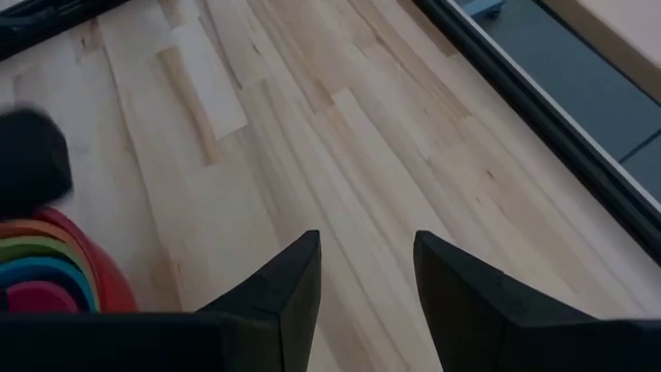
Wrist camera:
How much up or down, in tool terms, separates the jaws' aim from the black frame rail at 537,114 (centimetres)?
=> Just 0.8 cm up.
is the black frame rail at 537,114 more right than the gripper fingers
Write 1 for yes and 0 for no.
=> 1
